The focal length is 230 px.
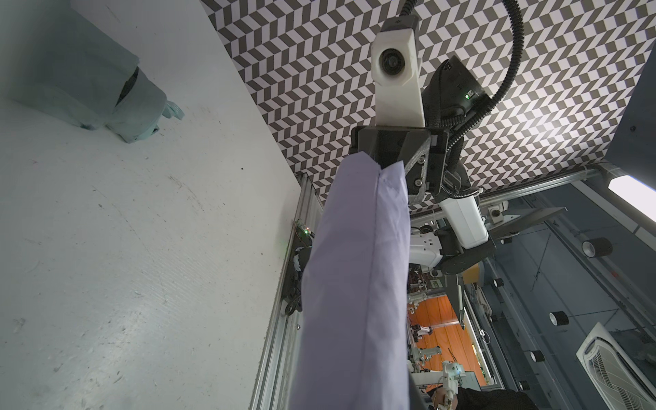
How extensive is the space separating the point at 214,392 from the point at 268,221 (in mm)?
276

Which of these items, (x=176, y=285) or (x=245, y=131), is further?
(x=245, y=131)

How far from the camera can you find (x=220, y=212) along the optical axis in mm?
347

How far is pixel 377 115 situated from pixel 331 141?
0.480 meters

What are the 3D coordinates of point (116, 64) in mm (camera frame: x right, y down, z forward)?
(-194, -122, 194)

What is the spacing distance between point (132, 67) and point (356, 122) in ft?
1.685

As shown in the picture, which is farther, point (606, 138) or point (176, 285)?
point (606, 138)

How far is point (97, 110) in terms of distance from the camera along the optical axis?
7.46 inches

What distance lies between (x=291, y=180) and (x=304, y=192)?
0.069 meters

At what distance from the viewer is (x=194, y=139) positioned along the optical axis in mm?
329

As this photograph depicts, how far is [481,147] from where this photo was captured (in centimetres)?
67.6

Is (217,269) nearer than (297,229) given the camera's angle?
Yes

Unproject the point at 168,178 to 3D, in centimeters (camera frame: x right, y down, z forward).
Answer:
(-21.6, -4.6, 27.8)

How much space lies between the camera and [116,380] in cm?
19.0

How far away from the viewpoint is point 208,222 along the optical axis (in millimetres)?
321

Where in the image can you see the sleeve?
[354,284]

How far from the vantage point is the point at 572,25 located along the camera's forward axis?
502 millimetres

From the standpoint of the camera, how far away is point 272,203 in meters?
0.506
